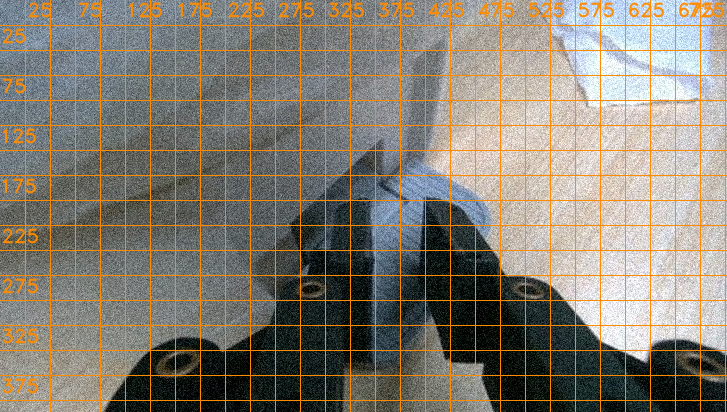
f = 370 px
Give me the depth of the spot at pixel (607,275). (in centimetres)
From the viewpoint of this photo, the spot at pixel (607,275) is 11.7cm away.
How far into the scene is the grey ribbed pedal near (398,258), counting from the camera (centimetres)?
The grey ribbed pedal near (398,258) sits 11.1cm from the camera.
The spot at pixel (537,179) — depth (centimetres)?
The range from the camera to the spot at pixel (537,179) is 14.3cm.
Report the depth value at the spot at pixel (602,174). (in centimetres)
The image puts the spot at pixel (602,174) at a depth of 14.2cm.
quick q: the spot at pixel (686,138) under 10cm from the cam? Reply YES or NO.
NO.
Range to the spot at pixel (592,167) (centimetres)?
The spot at pixel (592,167) lies at roughly 14.5cm from the camera.
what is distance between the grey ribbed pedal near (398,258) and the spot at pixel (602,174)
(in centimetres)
Taking depth into account, the grey ribbed pedal near (398,258) and the spot at pixel (602,174) are 9.1cm apart.
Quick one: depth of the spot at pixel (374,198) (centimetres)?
In this image, the depth of the spot at pixel (374,198) is roughly 13.4cm.
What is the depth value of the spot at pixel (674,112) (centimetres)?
The camera sees the spot at pixel (674,112) at a depth of 15.9cm.
